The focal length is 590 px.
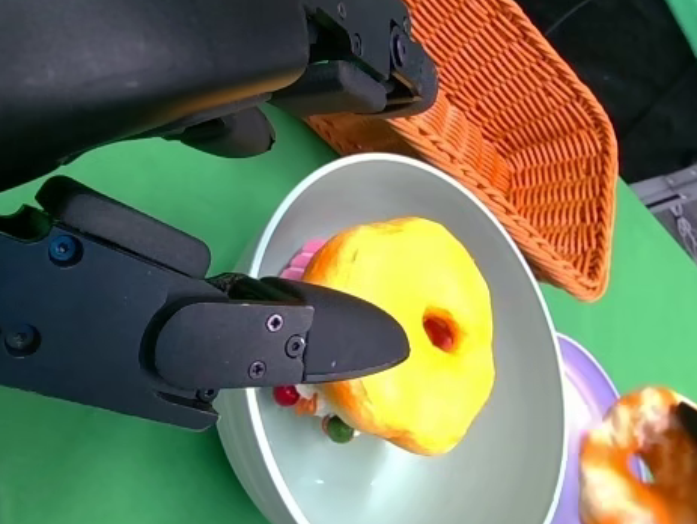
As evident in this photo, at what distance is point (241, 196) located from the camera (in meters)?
0.347

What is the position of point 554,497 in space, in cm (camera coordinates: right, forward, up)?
(10.3, 30.3, -11.7)

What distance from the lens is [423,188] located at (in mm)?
324

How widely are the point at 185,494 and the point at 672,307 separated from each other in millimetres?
579

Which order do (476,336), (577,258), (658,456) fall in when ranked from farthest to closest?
(577,258) → (658,456) → (476,336)

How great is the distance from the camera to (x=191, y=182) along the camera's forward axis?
32.8cm

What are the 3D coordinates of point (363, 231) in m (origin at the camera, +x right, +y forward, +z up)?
(0.006, 0.260, 0.014)

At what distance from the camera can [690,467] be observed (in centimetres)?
33.5

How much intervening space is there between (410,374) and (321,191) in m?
0.096

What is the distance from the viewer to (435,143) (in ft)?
1.120

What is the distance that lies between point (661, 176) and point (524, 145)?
66.3cm

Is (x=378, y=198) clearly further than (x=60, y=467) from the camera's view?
Yes

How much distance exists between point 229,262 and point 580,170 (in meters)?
0.305

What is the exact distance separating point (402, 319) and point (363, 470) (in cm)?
11.4

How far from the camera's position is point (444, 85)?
1.601 feet

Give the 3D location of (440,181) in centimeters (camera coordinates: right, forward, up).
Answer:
(4.9, 32.1, 4.4)

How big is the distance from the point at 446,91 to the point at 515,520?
0.329 m

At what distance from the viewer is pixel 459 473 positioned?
13.33 inches

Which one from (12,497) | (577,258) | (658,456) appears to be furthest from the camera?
(577,258)

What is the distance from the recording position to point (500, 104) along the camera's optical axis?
19.41 inches

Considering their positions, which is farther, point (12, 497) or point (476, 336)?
point (476, 336)

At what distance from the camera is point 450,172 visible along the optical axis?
34.3cm
